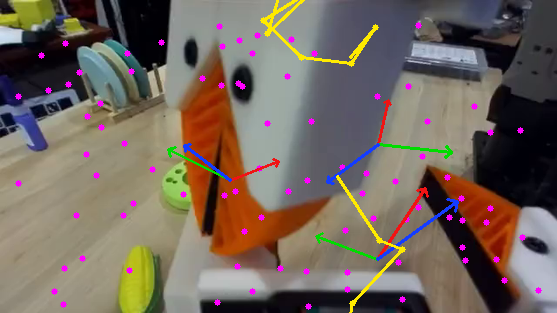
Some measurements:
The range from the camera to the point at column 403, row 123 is 57.8 centimetres.
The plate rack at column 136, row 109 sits 58.6 centimetres from the camera.
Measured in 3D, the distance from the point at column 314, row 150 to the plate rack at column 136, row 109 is 57.3 centimetres.
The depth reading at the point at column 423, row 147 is 51.8 centimetres.
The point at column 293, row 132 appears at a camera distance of 8.3 centimetres.
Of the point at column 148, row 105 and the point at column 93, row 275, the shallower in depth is the point at column 93, row 275.
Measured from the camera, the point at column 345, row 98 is 8.5 centimetres away.
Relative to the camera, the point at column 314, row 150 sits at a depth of 8.9 centimetres.
